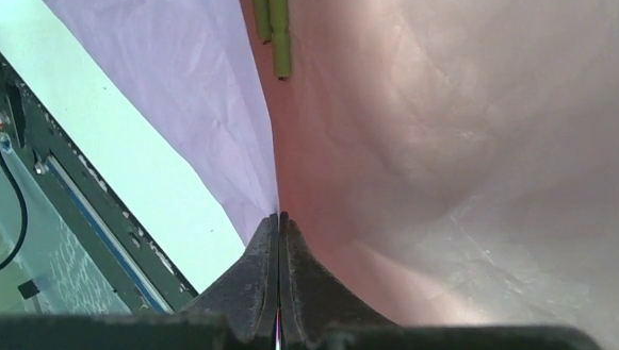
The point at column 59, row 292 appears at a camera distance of 59.2 centimetres.
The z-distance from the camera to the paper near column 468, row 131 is 11.2 centimetres.
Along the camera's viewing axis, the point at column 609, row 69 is 8.7 centimetres out.
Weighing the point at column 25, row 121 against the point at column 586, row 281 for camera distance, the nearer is the point at column 586, row 281.
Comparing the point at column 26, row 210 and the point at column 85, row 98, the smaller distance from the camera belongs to the point at column 85, row 98.
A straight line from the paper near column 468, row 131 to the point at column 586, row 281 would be 4.3 centimetres long.
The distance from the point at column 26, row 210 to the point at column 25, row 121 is 17.2 centimetres.
